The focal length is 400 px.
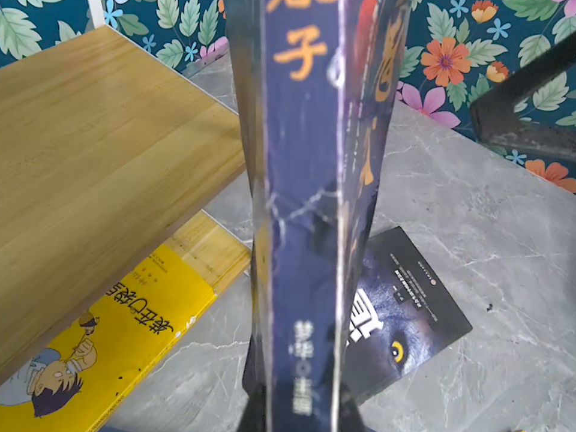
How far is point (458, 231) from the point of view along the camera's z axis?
22.94 inches

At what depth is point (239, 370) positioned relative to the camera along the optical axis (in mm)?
430

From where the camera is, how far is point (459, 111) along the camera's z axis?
757 mm

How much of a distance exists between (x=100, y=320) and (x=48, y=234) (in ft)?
0.534

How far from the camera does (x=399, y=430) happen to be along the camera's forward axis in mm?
420

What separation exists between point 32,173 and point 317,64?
276 mm

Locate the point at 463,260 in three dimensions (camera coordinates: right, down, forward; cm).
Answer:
(24.5, 5.6, 55.4)

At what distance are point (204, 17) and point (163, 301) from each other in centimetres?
50.2

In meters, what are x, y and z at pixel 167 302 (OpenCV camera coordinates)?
(-0.115, 0.076, 0.407)

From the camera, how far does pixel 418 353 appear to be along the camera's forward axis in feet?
1.497

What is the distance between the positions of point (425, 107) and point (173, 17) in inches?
19.72

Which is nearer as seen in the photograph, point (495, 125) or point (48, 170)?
point (495, 125)

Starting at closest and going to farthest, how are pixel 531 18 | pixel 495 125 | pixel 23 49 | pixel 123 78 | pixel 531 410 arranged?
pixel 495 125
pixel 123 78
pixel 531 410
pixel 23 49
pixel 531 18

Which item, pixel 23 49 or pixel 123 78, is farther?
pixel 23 49

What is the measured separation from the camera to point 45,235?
0.248 m

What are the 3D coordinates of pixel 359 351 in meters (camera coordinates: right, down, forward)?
(0.078, 0.134, 0.444)

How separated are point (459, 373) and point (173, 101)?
1.337 ft

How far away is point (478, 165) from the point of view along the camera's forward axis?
0.674m

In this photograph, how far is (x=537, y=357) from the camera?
488mm

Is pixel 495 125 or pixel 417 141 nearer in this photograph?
pixel 495 125

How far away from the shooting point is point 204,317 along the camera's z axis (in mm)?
458

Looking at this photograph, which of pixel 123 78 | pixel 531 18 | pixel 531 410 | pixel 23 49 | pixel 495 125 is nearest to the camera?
pixel 495 125

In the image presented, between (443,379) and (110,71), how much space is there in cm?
44.4
